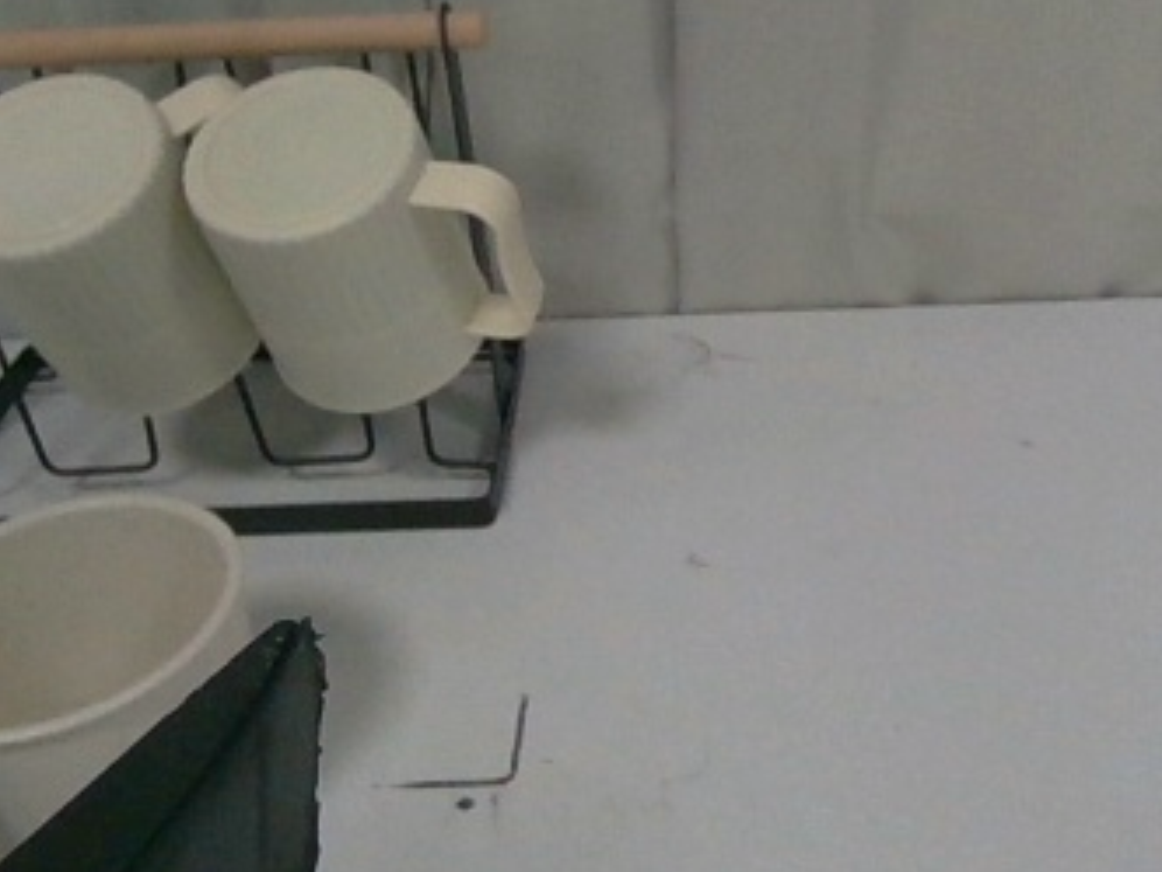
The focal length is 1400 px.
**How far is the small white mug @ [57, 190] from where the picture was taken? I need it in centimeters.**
42.6 cm

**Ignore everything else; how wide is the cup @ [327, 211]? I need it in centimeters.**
8.5 cm

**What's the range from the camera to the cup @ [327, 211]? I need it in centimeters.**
42.2 cm

